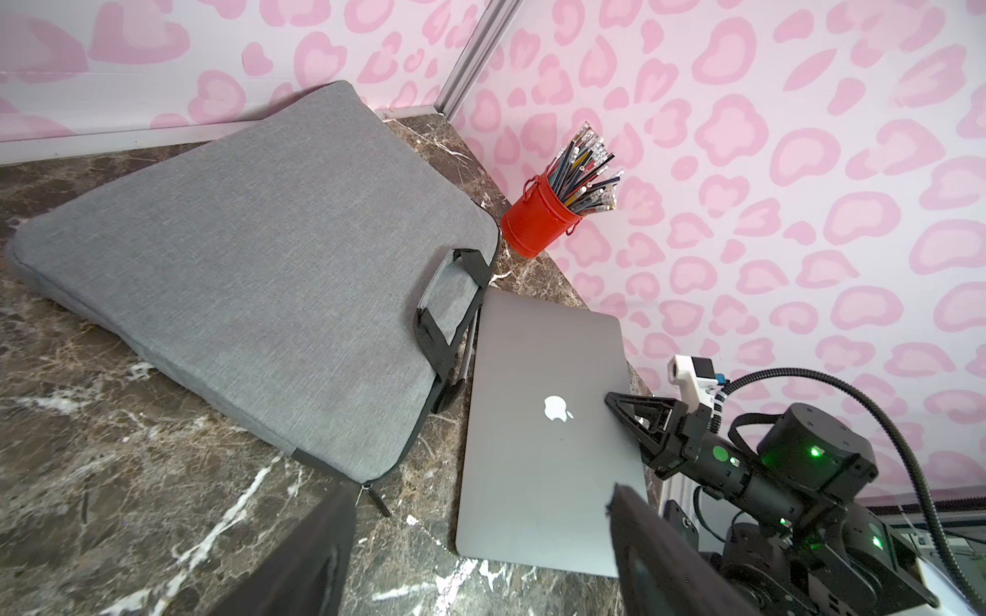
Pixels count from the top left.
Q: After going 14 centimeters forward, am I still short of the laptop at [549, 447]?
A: yes
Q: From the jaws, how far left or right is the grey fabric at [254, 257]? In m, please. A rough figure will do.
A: 0.20 meters to the left
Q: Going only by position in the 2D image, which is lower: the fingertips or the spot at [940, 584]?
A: the spot at [940, 584]
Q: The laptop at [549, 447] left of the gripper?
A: no
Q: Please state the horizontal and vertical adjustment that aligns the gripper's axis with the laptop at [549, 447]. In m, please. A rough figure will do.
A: 0.08 meters to the right and 0.23 meters down
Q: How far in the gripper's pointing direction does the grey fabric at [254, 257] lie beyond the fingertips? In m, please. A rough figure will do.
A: 0.23 meters
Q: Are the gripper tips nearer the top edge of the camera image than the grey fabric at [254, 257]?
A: no
